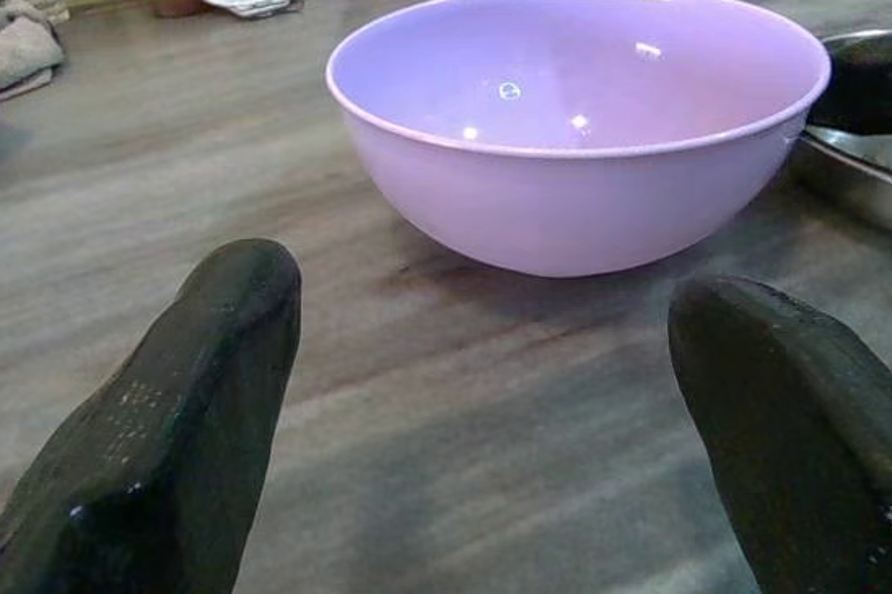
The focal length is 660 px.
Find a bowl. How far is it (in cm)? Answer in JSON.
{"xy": [559, 127], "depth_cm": 25.2}
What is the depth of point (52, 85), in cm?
40.4
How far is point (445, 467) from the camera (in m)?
0.153
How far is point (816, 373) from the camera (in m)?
0.069
